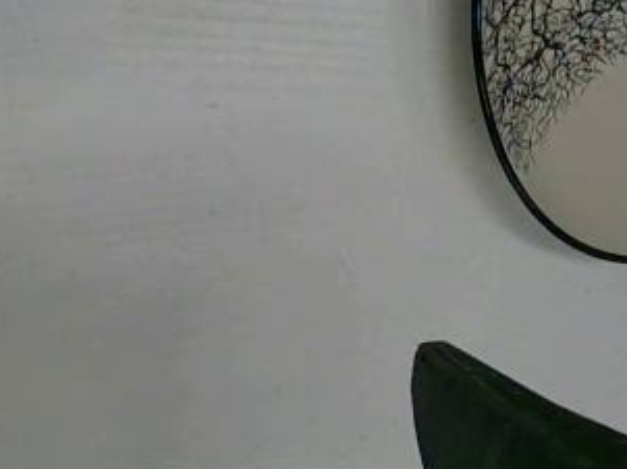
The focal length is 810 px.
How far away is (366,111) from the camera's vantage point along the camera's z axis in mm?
285

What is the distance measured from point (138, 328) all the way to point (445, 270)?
4.89 inches

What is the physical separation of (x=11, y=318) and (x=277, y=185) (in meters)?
0.097

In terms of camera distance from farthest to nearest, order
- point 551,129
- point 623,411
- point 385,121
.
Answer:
point 623,411, point 551,129, point 385,121

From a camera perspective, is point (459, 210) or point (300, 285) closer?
point (300, 285)

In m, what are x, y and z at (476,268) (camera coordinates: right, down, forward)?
(0.063, 0.014, 0.330)

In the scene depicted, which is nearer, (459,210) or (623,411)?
(459,210)

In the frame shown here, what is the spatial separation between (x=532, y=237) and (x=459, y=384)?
0.225 meters

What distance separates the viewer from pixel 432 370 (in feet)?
0.456

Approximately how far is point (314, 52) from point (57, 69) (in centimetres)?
8.5

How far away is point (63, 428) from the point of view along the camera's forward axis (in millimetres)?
260

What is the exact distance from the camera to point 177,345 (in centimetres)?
27.3

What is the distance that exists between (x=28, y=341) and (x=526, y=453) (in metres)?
0.185

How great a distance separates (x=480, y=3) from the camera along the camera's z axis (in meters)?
0.272

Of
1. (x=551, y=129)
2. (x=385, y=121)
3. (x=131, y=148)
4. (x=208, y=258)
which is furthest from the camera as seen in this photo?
(x=551, y=129)

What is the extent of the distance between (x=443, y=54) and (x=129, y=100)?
0.115 m

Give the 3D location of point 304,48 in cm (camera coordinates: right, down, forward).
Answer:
(-0.3, -6.0, 26.7)

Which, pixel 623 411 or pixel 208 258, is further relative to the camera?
pixel 623 411

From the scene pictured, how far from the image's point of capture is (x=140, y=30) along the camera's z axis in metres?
0.238

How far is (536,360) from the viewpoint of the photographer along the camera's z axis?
0.362 m

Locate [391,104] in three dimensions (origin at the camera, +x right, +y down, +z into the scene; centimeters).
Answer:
(2.6, -4.5, 29.0)

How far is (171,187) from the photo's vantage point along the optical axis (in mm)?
256

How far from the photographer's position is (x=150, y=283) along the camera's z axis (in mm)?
261
